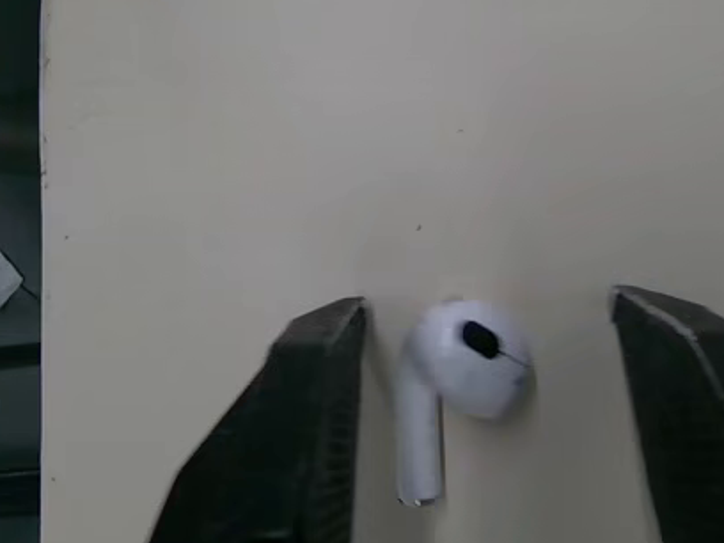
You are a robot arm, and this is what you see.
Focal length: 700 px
[request] Give the 3D distance separating the spot at (274,254) and the spot at (467,50).
[reply] 4.3cm
[request] depth of the spot at (467,50)
[reply] 10.4cm
[request] What distance is the spot at (513,487) from the camera at?
[reply] 9.8cm
